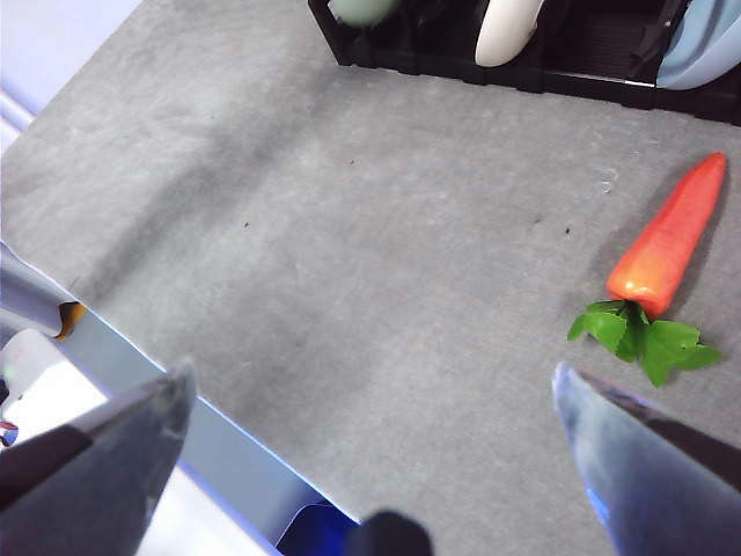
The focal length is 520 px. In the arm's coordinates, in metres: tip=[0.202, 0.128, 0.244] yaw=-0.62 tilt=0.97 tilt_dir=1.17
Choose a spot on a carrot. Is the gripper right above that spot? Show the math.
Carrot: pixel (646, 277)
Spot straight below the gripper: (490, 516)
Offset right in the image ≈ 0.115 m
Offset up in the image ≈ 0.125 m
Image right, in the arm's axes = (cos(yaw), sin(yaw)) = (cos(-0.62), sin(-0.62)) = (0.814, -0.581)
Image up, in the arm's axes = (-sin(yaw), cos(yaw)) = (0.581, 0.814)
Move = offset right × image right + offset up × image up = 0.115 × (0.814, -0.581) + 0.125 × (0.581, 0.814) = (0.166, 0.035) m
New position = tip + move = (0.202, 0.128) + (0.166, 0.035) = (0.368, 0.163) m
Distance to move = √(0.166² + 0.035²) = 0.170 m
Lined up (within 0.02 m)? 0.170 ≥ 0.02, so no
